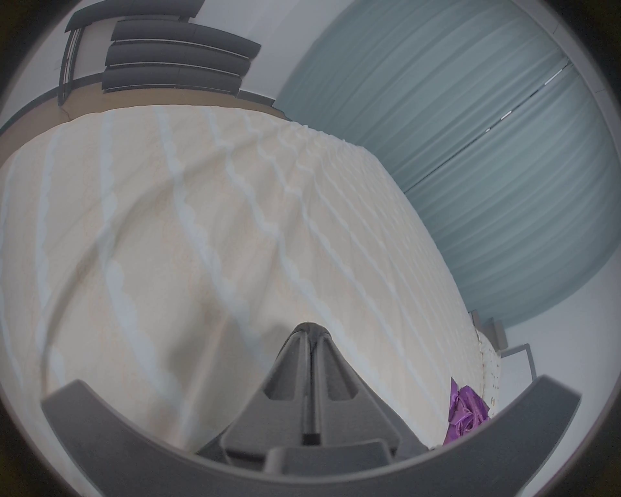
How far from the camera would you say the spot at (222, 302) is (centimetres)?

Approx. 12.0 centimetres.

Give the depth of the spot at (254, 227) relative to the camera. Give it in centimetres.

Approx. 17.0 centimetres.

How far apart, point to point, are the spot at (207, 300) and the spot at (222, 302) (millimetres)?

Approx. 12 millimetres.

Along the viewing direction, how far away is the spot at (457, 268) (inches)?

Approx. 44.2 inches.

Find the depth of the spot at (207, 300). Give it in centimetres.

Approx. 11.3 centimetres.

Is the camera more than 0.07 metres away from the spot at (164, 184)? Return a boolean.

True

